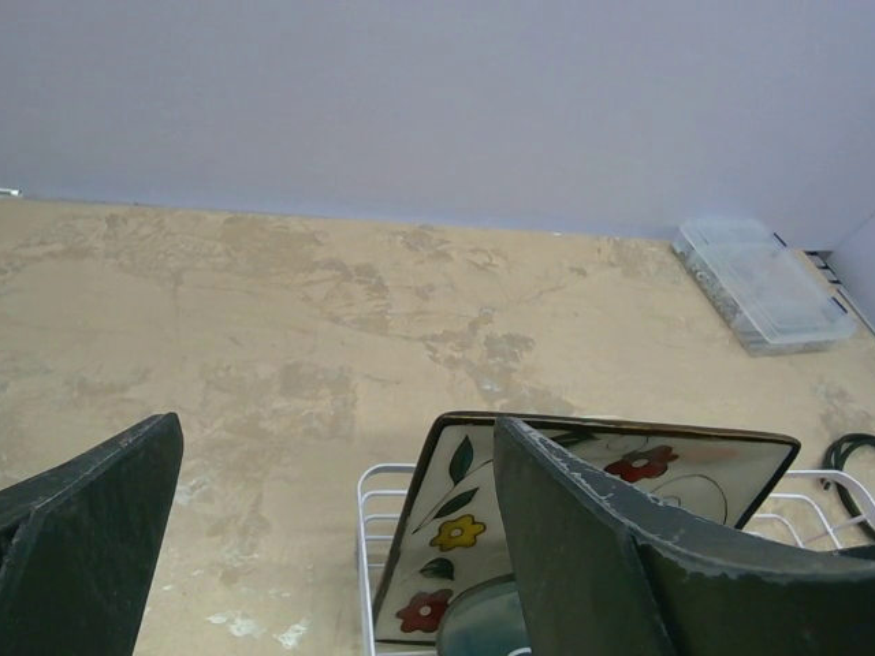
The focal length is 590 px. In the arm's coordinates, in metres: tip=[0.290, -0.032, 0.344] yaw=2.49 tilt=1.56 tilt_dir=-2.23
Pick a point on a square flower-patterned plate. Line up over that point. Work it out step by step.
Square flower-patterned plate: at (708, 470)
Where the gripper would land: below the image
Offset right in the image ≈ 0.234 m
Offset up in the image ≈ 0.082 m
Image right, in the arm's axes = (cos(yaw), sin(yaw)) = (cos(2.49), sin(2.49)) = (-0.795, 0.606)
Image up, in the arm's axes = (-sin(yaw), cos(yaw)) = (-0.606, -0.795)
Move = offset right × image right + offset up × image up = 0.234 × (-0.795, 0.606) + 0.082 × (-0.606, -0.795) = (-0.236, 0.077) m
Target = tip + move = (0.290, -0.032) + (-0.236, 0.077) = (0.054, 0.045) m
Distance to move = √((-0.236)² + 0.077²) = 0.248 m
Lined up before the move (within 0.02 m)? 0.248 ≥ 0.02, so no
